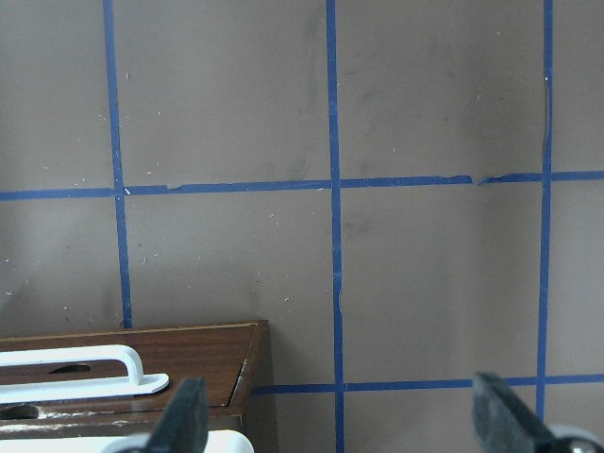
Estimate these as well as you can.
[request] Is it the case that pixel [381, 253] lies farther from the camera than pixel [63, 373]?
[reply] Yes.
[request] Give me the depth of pixel [100, 21].
[reply] Looks like 0.478 meters.
[request] Based on this photo, what's the distance between pixel [91, 204] and pixel [469, 34]?
[reply] 0.463 meters or so.
[request] distance camera pixel [469, 34]
[reply] 0.480 meters.
[request] Work out how far pixel [100, 21] is from pixel [511, 273].
[reply] About 0.542 meters apart.
[request] Would you say pixel [91, 204] sits under 0.2 meters away from the camera?
[reply] No.
